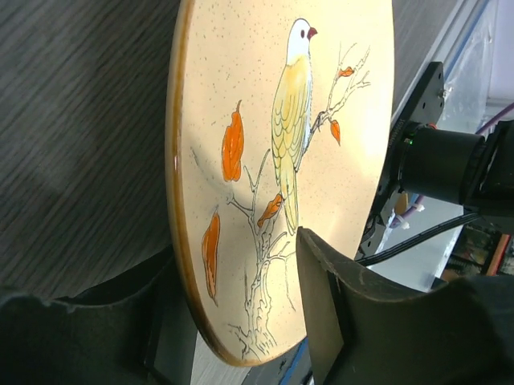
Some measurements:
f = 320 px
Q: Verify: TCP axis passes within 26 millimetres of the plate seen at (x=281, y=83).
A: No.
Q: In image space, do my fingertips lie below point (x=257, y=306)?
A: No.
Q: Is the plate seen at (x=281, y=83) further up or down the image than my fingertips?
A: Up.
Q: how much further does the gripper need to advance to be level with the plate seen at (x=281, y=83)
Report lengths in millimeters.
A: Roughly 42 millimetres.
